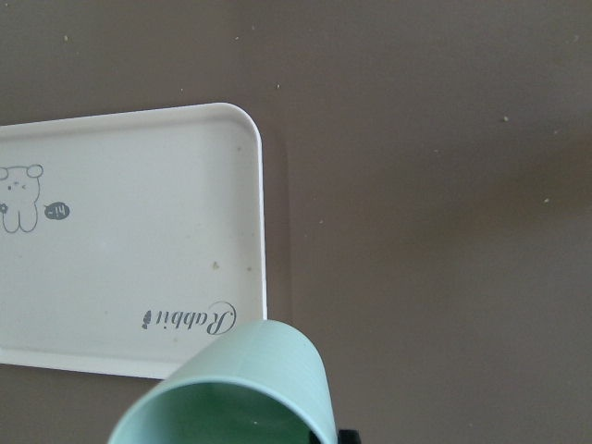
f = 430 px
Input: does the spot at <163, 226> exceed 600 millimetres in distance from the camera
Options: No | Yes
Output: No
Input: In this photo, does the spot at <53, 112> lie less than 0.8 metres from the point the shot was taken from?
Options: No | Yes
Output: Yes
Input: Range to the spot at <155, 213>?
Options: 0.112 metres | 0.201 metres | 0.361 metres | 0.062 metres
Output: 0.361 metres
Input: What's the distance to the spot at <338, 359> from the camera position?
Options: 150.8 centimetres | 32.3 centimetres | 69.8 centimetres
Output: 32.3 centimetres
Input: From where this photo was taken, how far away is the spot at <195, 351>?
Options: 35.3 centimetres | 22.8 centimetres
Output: 35.3 centimetres
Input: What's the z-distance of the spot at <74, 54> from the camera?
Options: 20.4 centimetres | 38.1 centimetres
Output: 38.1 centimetres
